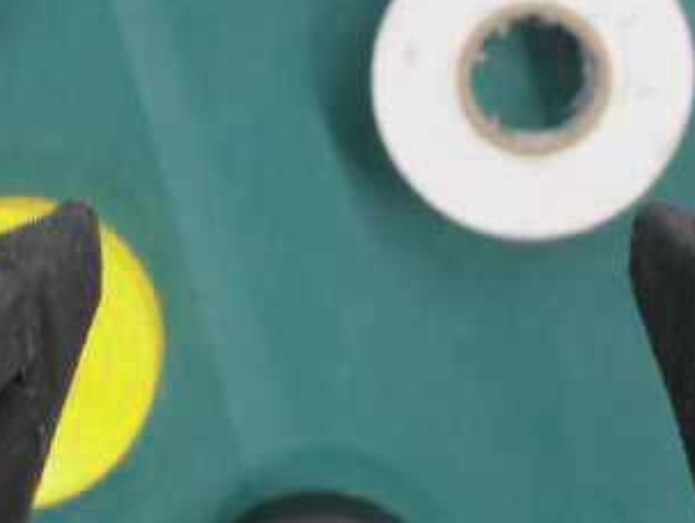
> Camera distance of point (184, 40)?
14.3 in.
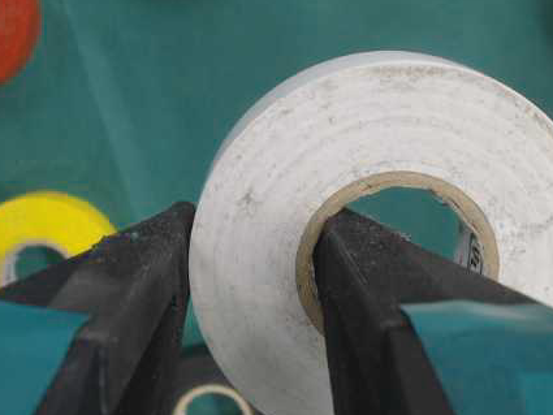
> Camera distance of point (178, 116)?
15.3 in.
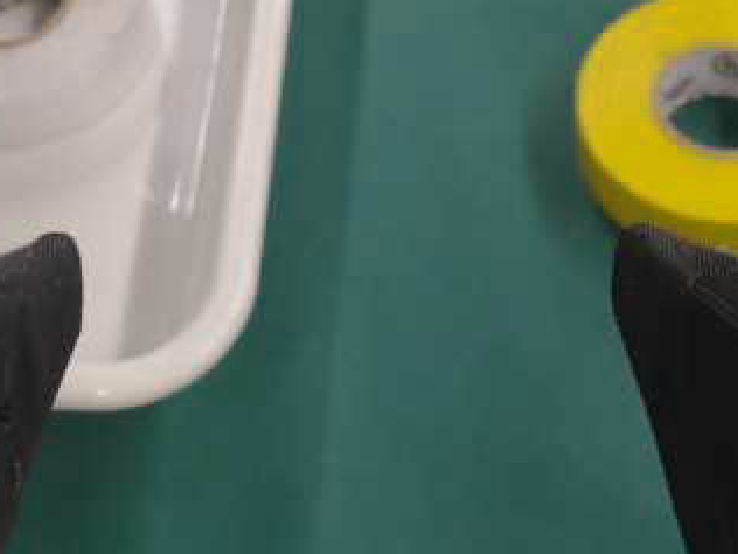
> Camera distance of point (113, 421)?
14.5 in.
